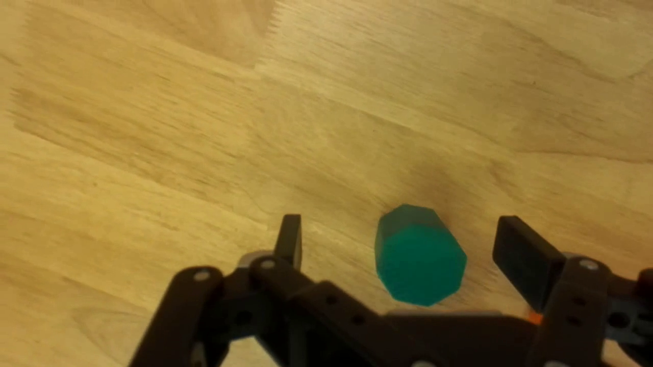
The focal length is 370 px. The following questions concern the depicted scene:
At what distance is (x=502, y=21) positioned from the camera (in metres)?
0.177

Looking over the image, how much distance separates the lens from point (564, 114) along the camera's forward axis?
0.596 feet

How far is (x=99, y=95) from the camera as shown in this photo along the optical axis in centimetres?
20.5

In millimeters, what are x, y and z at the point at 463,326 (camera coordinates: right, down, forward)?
(33, 35, 92)

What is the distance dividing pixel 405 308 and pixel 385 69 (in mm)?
128

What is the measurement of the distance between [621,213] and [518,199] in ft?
0.164

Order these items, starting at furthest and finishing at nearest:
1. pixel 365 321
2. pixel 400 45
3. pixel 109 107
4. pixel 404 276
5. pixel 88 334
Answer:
1. pixel 88 334
2. pixel 109 107
3. pixel 400 45
4. pixel 404 276
5. pixel 365 321

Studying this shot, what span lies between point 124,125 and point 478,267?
8.15 inches

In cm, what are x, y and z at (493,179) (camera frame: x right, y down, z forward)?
(8.4, -0.3, 19.1)

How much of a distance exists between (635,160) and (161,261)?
0.837 feet

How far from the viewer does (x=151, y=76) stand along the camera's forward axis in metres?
0.200

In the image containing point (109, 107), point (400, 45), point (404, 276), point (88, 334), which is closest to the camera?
point (404, 276)

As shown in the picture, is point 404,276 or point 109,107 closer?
point 404,276

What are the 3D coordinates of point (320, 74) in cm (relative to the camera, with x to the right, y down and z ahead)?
(-0.3, -5.6, 19.0)

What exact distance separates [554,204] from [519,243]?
0.064m

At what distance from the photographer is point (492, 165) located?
0.621ft

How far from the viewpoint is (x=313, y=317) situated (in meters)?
0.086

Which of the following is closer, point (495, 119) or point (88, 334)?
point (495, 119)

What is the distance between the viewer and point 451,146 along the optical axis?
7.47 inches

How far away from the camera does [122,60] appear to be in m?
0.200

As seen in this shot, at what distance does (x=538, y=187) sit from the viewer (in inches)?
7.44

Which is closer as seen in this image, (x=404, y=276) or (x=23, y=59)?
(x=404, y=276)

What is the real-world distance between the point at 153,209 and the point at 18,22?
0.405ft
